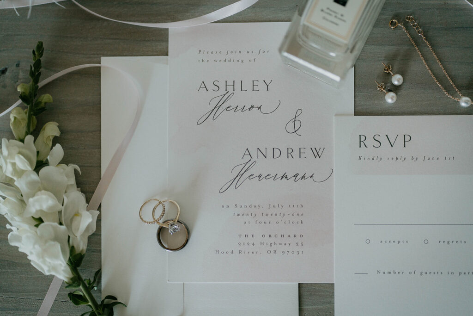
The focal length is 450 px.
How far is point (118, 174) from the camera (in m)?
0.323
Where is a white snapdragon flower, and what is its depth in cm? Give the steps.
Location: (44, 248)
Edge pixels: (7, 225), (72, 274)
Size in the image = sqrt((72 - 7)**2 + (274 - 225)**2) = 81 px
True size ~ 5.1 cm
Depth = focal length * true size / size in the image = 450 * 5.1 / 81 = 28.3 cm
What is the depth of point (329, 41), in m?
0.295
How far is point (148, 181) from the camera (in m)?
0.324
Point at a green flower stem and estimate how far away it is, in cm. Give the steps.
Location: (86, 291)
Edge pixels: (72, 265), (100, 314)
Size in the image = sqrt((100 - 72)**2 + (314 - 265)**2) = 56 px
True size ~ 3.8 cm
Depth = focal length * true size / size in the image = 450 * 3.8 / 56 = 30.5 cm
